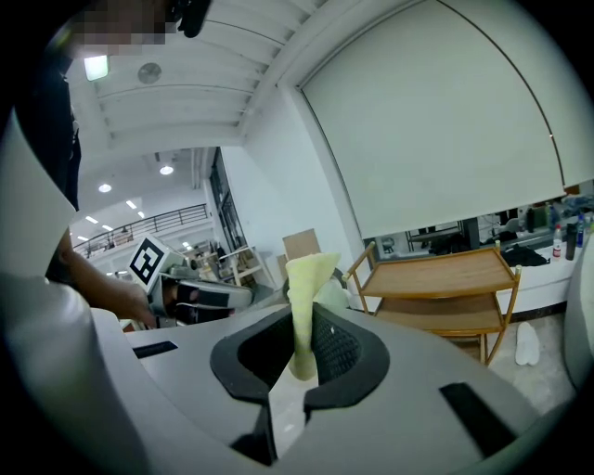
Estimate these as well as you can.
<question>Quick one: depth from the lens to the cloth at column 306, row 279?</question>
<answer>10 centimetres or so.</answer>
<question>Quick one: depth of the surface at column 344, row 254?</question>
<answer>118 centimetres or so.</answer>
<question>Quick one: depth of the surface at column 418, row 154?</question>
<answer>71 centimetres or so.</answer>
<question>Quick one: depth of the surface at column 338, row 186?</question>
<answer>116 centimetres or so.</answer>
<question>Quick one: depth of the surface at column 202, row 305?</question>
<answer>15 centimetres or so.</answer>
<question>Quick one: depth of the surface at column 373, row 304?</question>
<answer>109 centimetres or so.</answer>
